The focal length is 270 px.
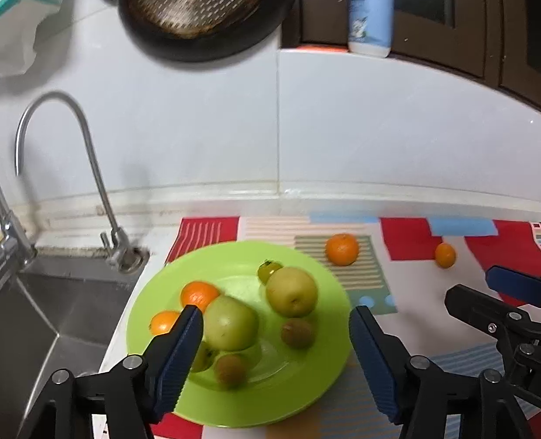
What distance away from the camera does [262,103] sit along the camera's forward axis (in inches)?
12.77

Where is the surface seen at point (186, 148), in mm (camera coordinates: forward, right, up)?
(359, -119, 102)

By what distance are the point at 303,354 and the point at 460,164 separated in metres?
0.379

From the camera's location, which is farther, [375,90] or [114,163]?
[114,163]

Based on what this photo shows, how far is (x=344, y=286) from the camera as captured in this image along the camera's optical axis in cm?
28.9

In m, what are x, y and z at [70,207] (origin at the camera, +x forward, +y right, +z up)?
(0.400, -0.375, 0.031)

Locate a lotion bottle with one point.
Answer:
[371, 10]

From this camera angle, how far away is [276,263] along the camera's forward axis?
0.940 ft

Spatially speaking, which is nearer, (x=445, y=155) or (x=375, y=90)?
(x=375, y=90)

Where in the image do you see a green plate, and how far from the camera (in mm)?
(314,381), 182 mm

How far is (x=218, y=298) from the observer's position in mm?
218

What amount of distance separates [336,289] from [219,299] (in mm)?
120

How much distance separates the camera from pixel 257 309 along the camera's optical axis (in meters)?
0.260

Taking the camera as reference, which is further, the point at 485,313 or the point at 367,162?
the point at 367,162

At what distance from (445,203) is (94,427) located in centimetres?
53.4

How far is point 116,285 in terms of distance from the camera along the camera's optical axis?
321 millimetres

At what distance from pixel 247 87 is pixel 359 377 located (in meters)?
0.344

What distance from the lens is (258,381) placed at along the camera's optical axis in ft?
0.634

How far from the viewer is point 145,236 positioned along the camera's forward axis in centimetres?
38.6
